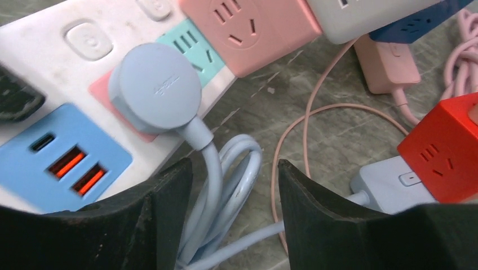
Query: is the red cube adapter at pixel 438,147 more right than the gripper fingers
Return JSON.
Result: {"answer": true}
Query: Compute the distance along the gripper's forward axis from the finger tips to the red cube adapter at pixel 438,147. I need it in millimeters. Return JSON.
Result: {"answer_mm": 25}
